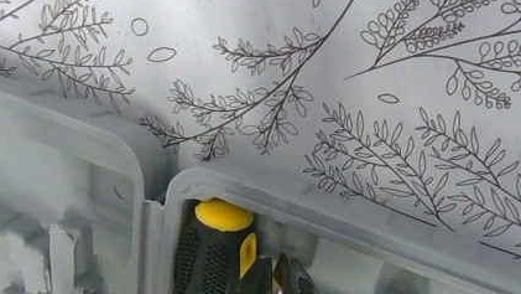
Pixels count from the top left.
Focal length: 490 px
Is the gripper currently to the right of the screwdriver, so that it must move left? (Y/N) Y
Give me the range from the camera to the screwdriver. 14.6 cm
